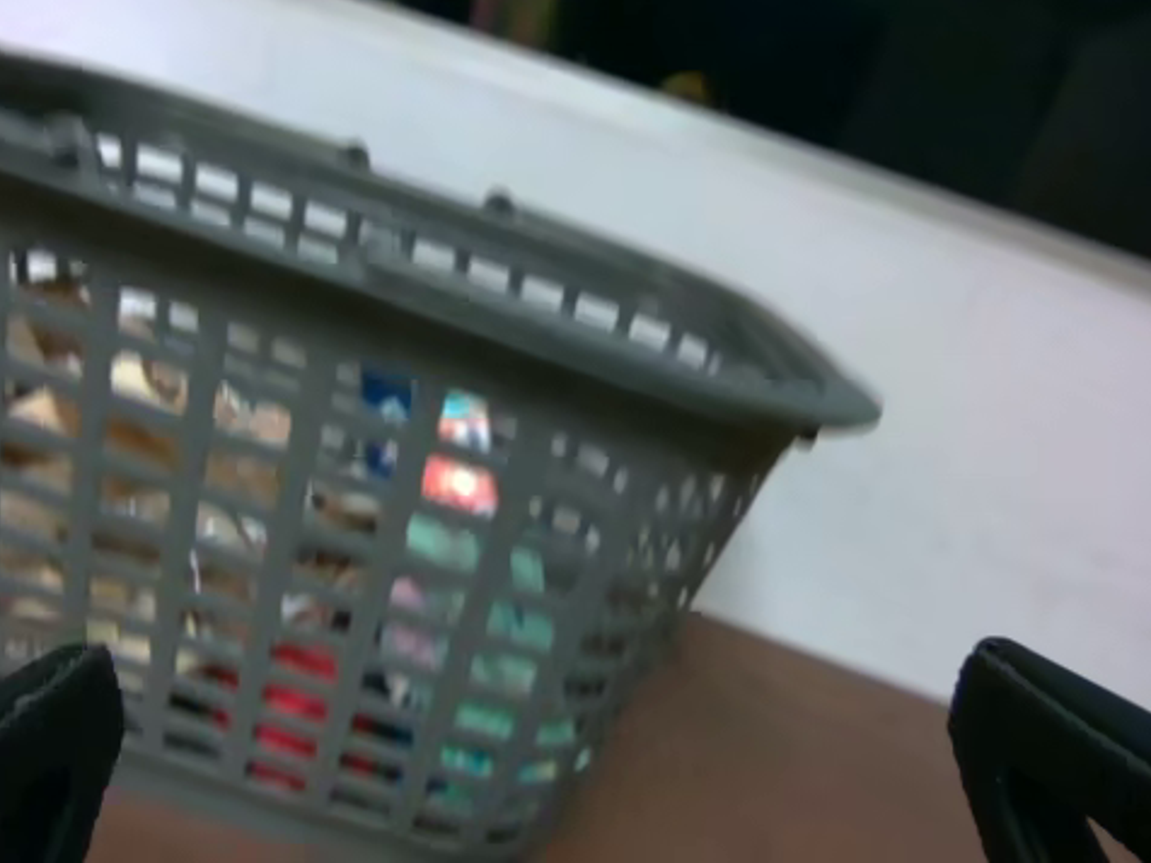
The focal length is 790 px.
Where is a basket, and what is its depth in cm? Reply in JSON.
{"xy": [525, 767], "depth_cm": 31.8}
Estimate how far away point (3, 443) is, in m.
0.273
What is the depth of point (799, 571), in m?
0.659
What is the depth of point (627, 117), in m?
0.572
